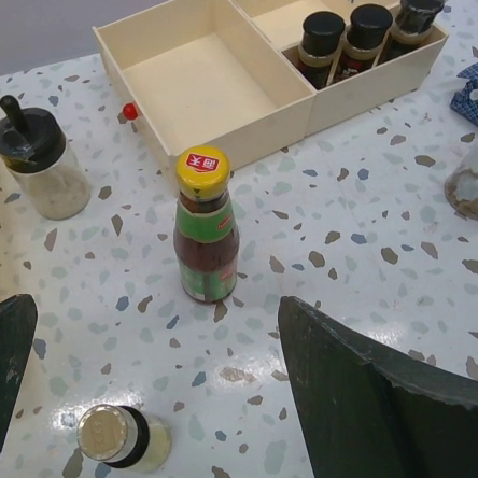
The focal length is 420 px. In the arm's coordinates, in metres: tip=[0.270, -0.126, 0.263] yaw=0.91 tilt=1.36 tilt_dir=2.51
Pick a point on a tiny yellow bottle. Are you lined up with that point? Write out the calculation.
Tiny yellow bottle: at (117, 438)
Where the gripper would land if it went straight down: (196, 406)
Gap right in the image: about -0.033 m
Gap up in the image: about -0.036 m
Image right, in the arm's axes = (cos(yaw), sin(yaw)) = (cos(0.91), sin(0.91)) = (0.614, 0.790)
Image up, in the arm's axes = (-sin(yaw), cos(yaw)) = (-0.790, 0.614)
Move = gap right * image right + gap up * image up = -0.033 * (0.614, 0.790) + (-0.036) * (-0.790, 0.614) = (0.008, -0.048) m
Target = tip + move = (0.270, -0.126) + (0.008, -0.048) = (0.278, -0.174) m
Length of the move = sqrt(0.008^2 + (-0.048)^2) = 0.049 m
Lined up (within 0.02 m)? 0.049 >= 0.02, so no
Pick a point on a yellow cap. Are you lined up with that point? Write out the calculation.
Yellow cap: at (202, 167)
Where the gripper would land if it went straight down: (196, 406)
Gap right in the image: about 0.017 m
Gap up in the image: about 0.107 m
Image right, in the arm's axes = (cos(yaw), sin(yaw)) = (cos(0.91), sin(0.91)) = (0.614, 0.790)
Image up, in the arm's axes = (-sin(yaw), cos(yaw)) = (-0.790, 0.614)
Move = gap right * image right + gap up * image up = 0.017 * (0.614, 0.790) + 0.107 * (-0.790, 0.614) = (-0.074, 0.079) m
Target = tip + move = (0.270, -0.126) + (-0.074, 0.079) = (0.196, -0.047) m
Length of the move = sqrt((-0.074)^2 + 0.079^2) = 0.108 m
Lined up (within 0.02 m)? 0.108 >= 0.02, so no
